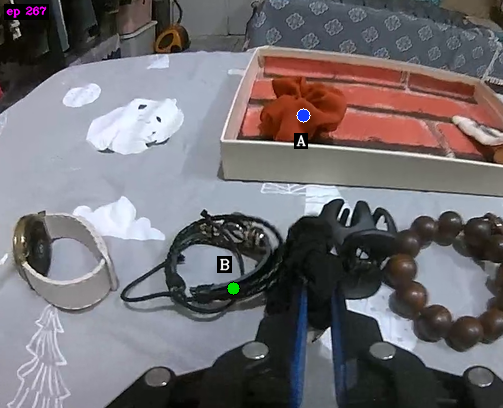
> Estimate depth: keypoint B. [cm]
~15.6 centimetres
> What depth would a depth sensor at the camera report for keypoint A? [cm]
~23.3 centimetres
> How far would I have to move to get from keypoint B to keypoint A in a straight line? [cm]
~14.2 centimetres
